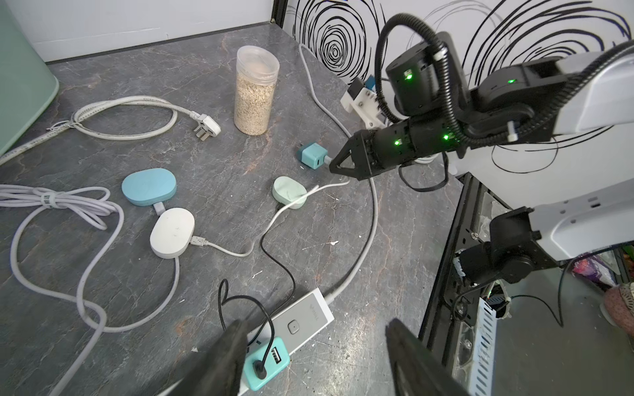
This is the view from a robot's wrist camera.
### How far is the pale green earbud case at (290, 192) from the oat jar at (256, 92)?
The estimated distance from the oat jar to the pale green earbud case at (290, 192) is 0.160 meters.

### What's nearer the camera in this picture, the power strip or the pale green earbud case at (290, 192)?
Depth-wise, of the power strip and the pale green earbud case at (290, 192), the nearer is the power strip.

### How far into the scene is the blue case at (149, 187), counting from the camera?
From where the picture was taken, the blue case at (149, 187) is about 0.291 meters away.

### The power strip at (305, 319) and the blue case at (149, 187): distance?
A straight line from the power strip to the blue case at (149, 187) would be 0.257 meters long.

### Say the depth of the white earbud case at (171, 233).
The distance from the camera to the white earbud case at (171, 233) is 0.272 meters.

